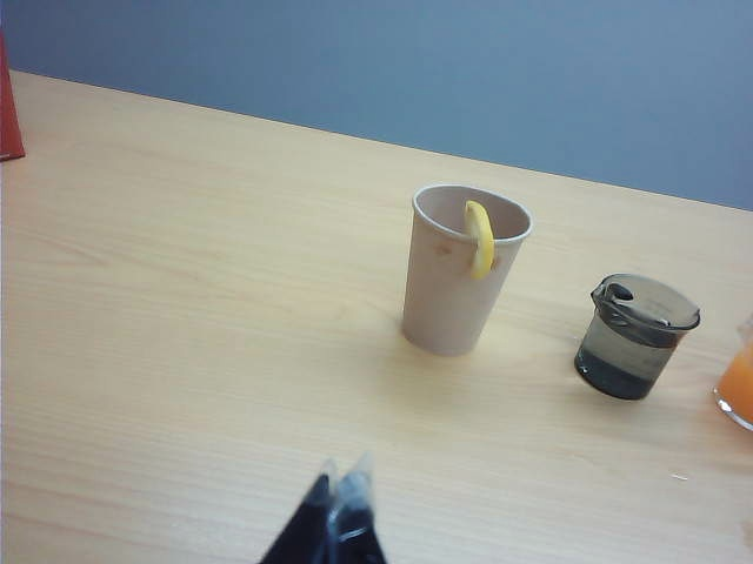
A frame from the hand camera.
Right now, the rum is 11.0 inches from the gripper tips.
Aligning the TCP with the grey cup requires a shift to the right.
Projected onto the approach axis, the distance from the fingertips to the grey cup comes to 7.9 inches.
